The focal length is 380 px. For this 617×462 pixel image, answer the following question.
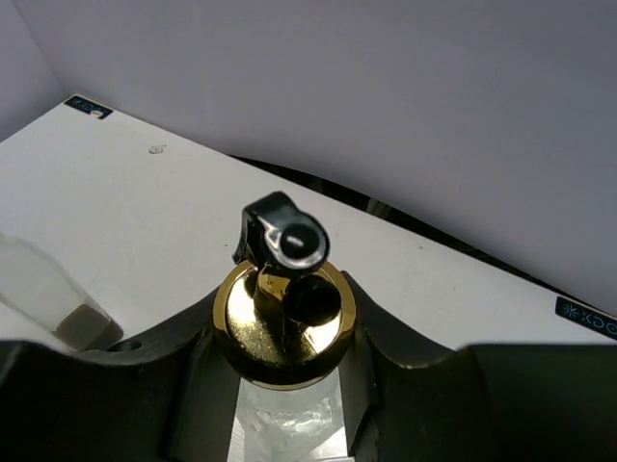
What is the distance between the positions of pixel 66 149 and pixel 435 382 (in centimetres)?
82.4

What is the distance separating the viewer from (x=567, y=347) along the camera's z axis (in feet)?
0.110

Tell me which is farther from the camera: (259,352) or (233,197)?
(233,197)

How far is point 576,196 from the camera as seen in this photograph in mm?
459

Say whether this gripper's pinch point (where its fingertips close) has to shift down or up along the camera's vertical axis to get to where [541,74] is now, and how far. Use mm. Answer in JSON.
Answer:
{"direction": "up", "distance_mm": 184}

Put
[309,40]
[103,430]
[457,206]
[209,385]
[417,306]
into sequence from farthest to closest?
[457,206]
[417,306]
[309,40]
[209,385]
[103,430]

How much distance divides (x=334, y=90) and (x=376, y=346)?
508 mm

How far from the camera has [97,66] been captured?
2.324 ft

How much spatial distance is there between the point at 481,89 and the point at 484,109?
0.025 meters

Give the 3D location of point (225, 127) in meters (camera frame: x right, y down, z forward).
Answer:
(-0.153, -0.200, 0.689)

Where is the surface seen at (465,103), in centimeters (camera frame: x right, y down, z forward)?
(18.7, -16.0, 45.0)

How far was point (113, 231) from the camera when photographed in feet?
1.943

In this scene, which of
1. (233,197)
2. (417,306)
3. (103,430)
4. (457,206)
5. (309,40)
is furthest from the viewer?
(233,197)

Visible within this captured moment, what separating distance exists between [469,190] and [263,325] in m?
0.502

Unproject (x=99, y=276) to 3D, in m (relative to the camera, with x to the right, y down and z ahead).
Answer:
(-0.304, 0.058, 0.545)

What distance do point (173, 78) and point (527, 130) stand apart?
557 mm

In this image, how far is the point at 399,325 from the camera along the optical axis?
9.0 cm

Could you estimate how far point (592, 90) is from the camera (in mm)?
372

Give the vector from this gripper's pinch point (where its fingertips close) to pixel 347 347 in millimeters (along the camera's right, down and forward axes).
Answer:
(17, 15, -44)

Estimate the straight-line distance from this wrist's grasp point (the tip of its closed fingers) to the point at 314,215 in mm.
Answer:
478

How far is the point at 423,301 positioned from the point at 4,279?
484 millimetres

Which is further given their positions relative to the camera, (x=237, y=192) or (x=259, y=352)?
(x=237, y=192)

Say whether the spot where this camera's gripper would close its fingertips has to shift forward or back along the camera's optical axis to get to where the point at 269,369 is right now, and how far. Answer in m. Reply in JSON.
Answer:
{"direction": "back", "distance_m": 0.046}

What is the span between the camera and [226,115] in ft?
2.183

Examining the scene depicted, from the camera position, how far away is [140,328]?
0.502m

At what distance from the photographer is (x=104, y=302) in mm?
522

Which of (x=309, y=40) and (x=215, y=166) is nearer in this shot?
(x=309, y=40)
